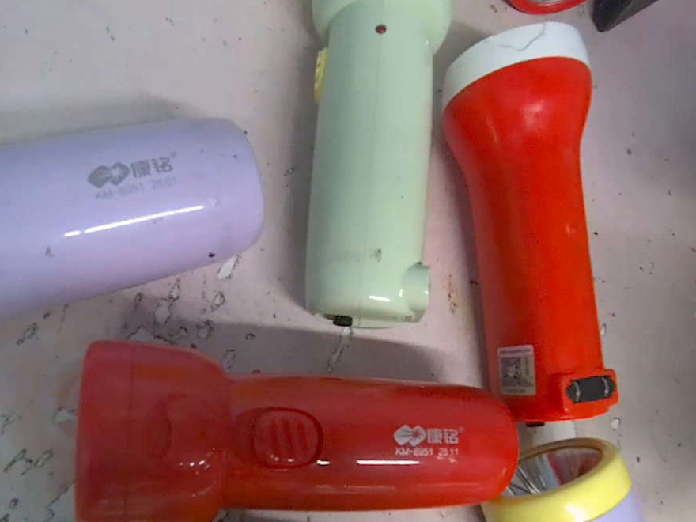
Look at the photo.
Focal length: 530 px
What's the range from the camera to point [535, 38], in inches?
Point [535, 38] sits about 7.1 in away.
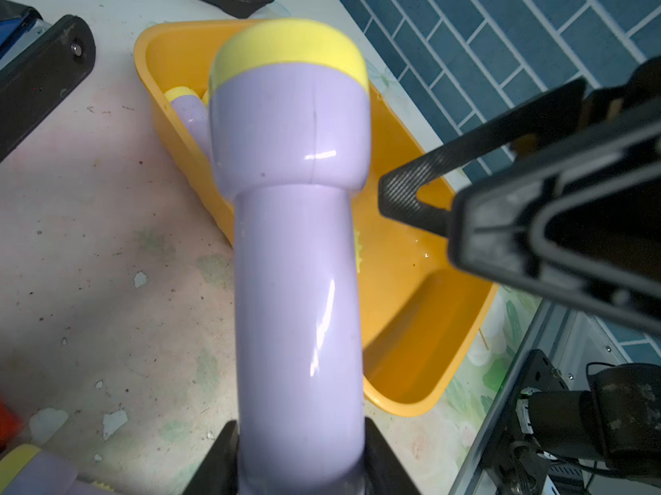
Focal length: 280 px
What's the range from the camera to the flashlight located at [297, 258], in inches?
The flashlight located at [297, 258] sits about 2.7 in away.
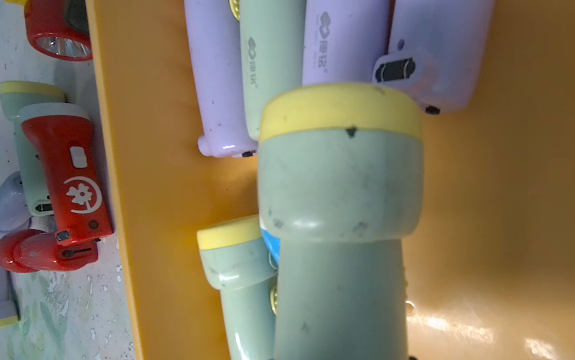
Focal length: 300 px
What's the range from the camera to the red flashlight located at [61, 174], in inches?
The red flashlight located at [61, 174] sits about 11.9 in away.
